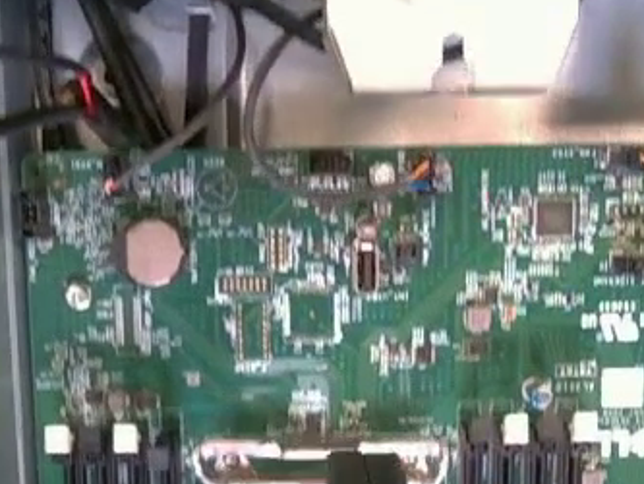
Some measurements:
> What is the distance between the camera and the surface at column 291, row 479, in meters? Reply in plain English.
In this image, the depth of the surface at column 291, row 479 is roughly 0.236 m.
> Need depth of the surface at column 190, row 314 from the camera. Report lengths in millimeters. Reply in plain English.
The camera sees the surface at column 190, row 314 at a depth of 234 mm.
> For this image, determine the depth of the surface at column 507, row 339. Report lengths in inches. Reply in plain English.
From where the picture was taken, the surface at column 507, row 339 is about 9.2 in away.
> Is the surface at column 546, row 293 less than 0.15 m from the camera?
no
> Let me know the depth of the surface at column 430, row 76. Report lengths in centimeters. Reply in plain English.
From where the picture was taken, the surface at column 430, row 76 is about 14.7 cm away.
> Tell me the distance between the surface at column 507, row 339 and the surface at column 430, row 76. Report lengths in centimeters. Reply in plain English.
The straight-line distance between the surface at column 507, row 339 and the surface at column 430, row 76 is 11.3 cm.
